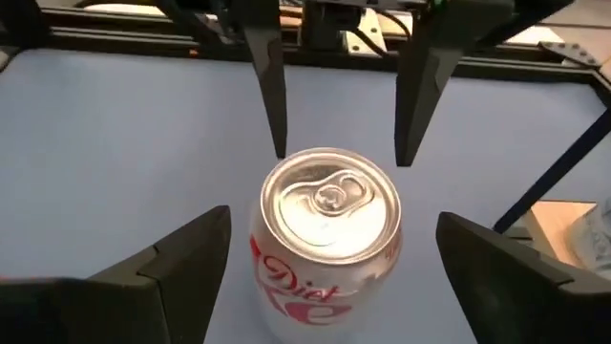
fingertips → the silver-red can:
8 mm
